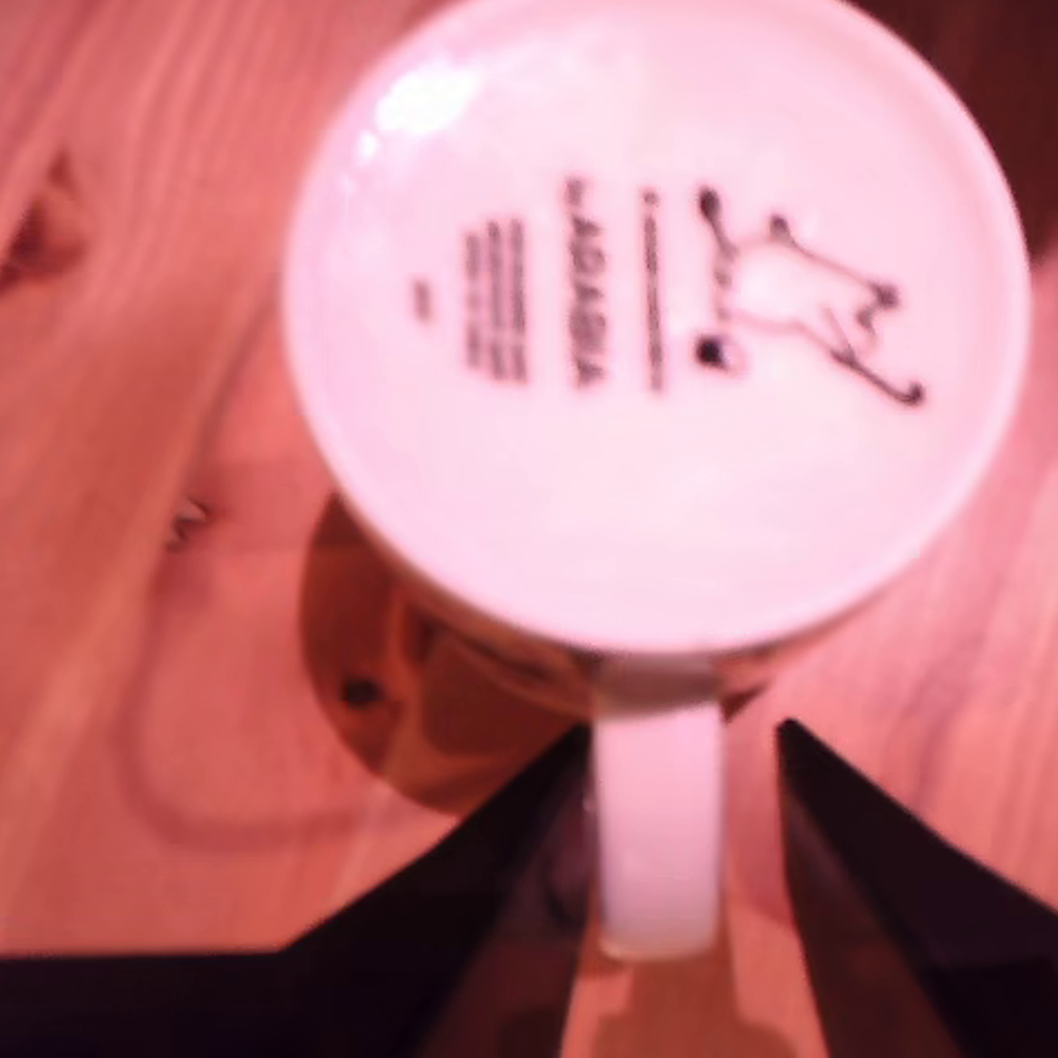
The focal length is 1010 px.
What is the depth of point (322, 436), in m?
0.095
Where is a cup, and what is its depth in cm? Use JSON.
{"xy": [657, 289], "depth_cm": 9.7}
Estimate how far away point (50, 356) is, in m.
0.174
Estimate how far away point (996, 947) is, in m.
0.079
